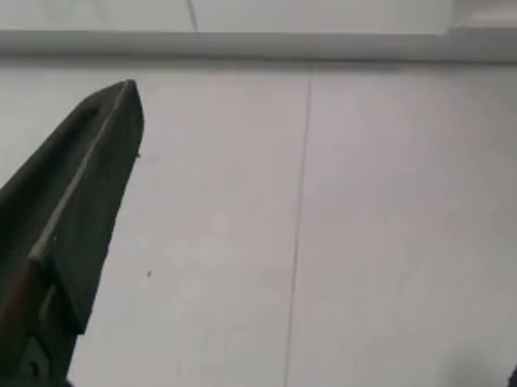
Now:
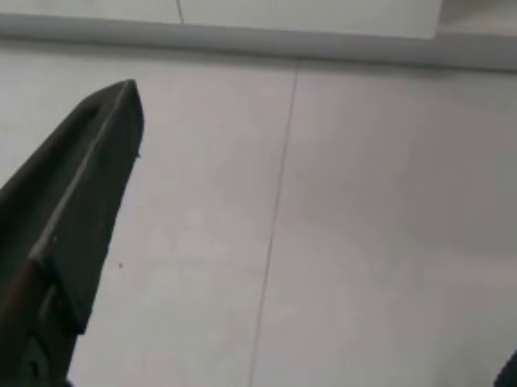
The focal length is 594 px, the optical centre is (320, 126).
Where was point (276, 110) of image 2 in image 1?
[292, 114]
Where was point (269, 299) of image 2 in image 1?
[296, 301]
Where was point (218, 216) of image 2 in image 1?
[241, 221]
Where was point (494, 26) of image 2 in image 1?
[506, 19]
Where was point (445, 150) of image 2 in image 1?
[463, 145]
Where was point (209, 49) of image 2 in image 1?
[223, 56]
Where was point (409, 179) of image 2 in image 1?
[429, 175]
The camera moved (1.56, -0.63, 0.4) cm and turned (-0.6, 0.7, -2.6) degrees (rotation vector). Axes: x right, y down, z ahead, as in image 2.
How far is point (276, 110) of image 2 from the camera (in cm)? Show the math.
Same point in image 1: (292, 114)
Lens distortion: small
With the camera's turn undone = (292, 114) rotated by (0.6, -0.7, 2.6) degrees = (285, 106)
Disparity in x = 285 − 276 = 9 px, too small to triangulate
Estimated depth ≈ 91.9 cm
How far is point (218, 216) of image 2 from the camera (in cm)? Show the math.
Same point in image 1: (241, 221)
Lens distortion: small
With the camera's turn undone = (241, 221) rotated by (0.6, -0.7, 2.6) degrees = (230, 211)
Disparity in x = 230 − 218 = 12 px
Pixels from centre = 230 − 320 = -90 px
Depth = (focal length × move right − pixels from centre × move ahead) / disparity = (594 × 1.56 − (-90) × 0.4) / 12 = (926.64 − (-36)) / 12 = 962.64 / 12 = 80.2 cm
